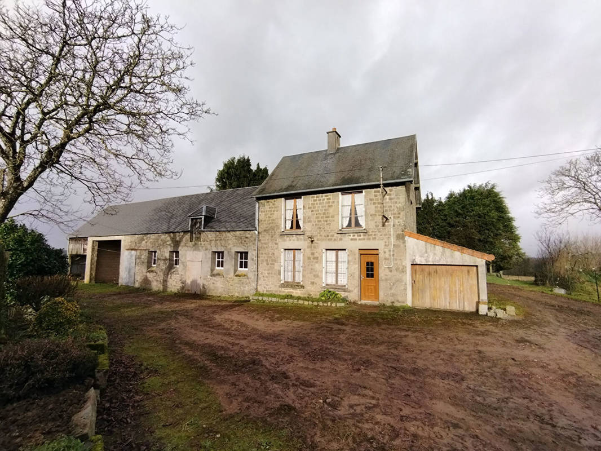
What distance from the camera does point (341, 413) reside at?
421 cm

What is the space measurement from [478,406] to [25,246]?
12804 millimetres

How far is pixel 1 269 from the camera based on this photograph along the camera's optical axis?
221 inches

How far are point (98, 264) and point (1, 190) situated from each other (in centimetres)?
1868

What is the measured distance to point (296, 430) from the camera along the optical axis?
12.4 ft

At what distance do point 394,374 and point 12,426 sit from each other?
5842 millimetres

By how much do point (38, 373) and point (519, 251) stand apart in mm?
36405

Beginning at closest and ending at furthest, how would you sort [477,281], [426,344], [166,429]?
[166,429]
[426,344]
[477,281]

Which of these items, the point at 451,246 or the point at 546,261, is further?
the point at 546,261

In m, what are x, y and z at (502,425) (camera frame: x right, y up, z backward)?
(3.00, -2.96, -4.03)

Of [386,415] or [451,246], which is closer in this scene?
[386,415]

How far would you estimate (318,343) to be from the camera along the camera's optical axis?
7.56m

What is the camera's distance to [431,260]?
39.1 feet

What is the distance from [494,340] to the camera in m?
7.89

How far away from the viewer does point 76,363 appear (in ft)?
13.8

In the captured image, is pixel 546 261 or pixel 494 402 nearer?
pixel 494 402

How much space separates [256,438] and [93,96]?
9.86 meters

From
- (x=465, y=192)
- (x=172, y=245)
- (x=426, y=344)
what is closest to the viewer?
(x=426, y=344)

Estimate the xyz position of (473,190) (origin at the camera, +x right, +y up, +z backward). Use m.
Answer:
(19.81, 4.04, -31.14)

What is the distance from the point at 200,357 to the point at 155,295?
12319mm

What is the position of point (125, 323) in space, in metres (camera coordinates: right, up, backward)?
(-6.14, -3.45, -9.52)

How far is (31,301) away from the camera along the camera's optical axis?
7.93 m

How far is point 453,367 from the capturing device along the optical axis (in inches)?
237
